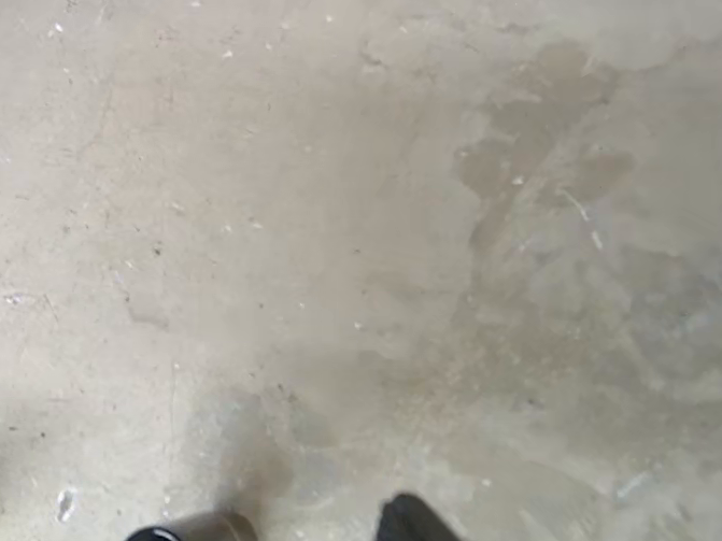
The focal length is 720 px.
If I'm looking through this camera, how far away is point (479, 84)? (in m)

0.27 m

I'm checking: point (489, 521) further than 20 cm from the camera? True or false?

true

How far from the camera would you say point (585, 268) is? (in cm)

26 cm

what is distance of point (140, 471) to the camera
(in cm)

25 cm

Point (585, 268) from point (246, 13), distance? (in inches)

5 in

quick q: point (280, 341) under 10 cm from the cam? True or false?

false

